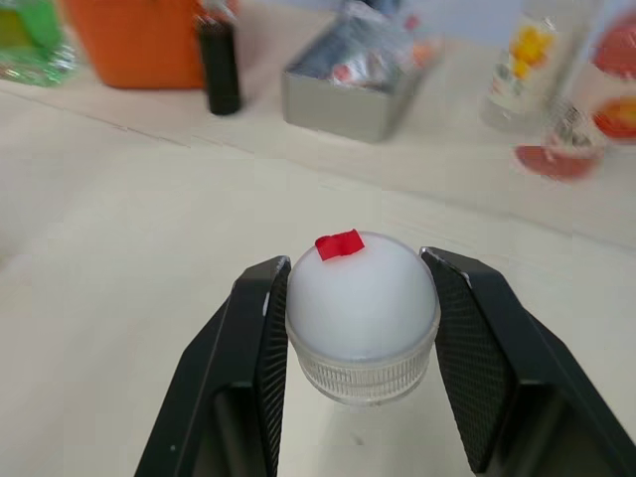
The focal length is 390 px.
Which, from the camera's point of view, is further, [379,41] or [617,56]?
[379,41]

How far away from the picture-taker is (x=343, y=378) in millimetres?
80

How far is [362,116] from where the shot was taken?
14.23 inches

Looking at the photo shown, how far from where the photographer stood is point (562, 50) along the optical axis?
0.34 m

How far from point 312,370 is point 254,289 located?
24mm

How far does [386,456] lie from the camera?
0.583 ft

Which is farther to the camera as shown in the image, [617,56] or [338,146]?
[338,146]

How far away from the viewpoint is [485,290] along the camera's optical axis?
0.07 metres

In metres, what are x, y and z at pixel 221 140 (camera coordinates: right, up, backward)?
(-0.088, 0.085, -0.366)

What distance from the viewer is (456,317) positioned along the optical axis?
0.261 ft

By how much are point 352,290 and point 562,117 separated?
29.5cm

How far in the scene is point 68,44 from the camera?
1.562ft

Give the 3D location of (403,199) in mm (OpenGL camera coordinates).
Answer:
(72, 26, -314)

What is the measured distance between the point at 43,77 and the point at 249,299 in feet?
1.68

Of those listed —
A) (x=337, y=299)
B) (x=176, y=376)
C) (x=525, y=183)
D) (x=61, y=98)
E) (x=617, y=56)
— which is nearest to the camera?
(x=176, y=376)

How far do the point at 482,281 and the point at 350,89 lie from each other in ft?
1.00

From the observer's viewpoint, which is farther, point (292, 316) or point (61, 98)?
point (61, 98)

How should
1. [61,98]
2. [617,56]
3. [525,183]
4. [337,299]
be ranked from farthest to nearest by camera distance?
[61,98]
[525,183]
[617,56]
[337,299]

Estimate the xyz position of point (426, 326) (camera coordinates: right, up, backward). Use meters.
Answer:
(0.024, -0.020, -0.081)

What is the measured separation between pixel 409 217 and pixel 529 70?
192 millimetres

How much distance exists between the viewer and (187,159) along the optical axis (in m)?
0.35

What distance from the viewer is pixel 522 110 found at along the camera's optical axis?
380mm

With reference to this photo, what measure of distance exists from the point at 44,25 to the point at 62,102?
0.347 feet
